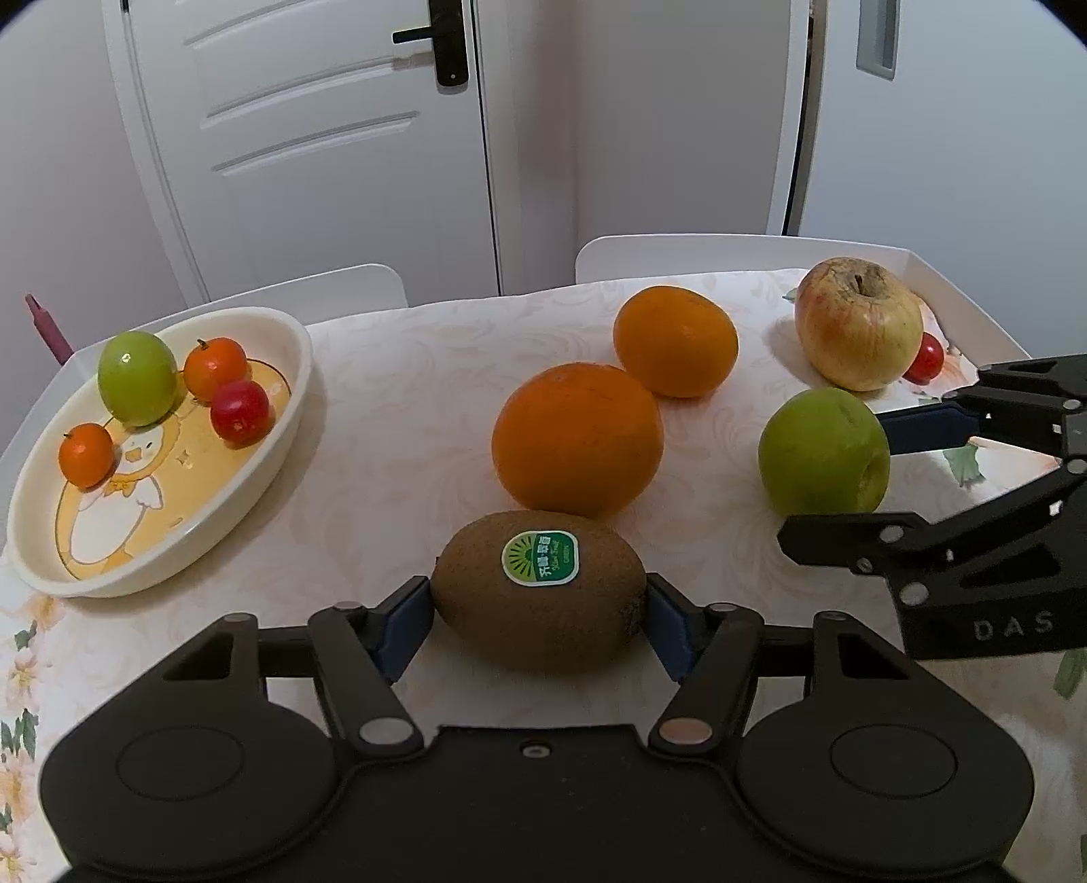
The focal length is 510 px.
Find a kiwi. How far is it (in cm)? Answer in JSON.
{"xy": [507, 587], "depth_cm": 13.0}
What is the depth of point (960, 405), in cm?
14.6
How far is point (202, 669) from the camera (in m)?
0.076
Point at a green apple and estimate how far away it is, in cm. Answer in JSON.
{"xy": [824, 455], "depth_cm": 15.3}
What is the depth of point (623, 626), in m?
0.131
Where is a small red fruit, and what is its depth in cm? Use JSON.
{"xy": [239, 406], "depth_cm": 20.7}
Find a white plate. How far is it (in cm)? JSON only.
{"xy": [273, 338], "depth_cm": 25.0}
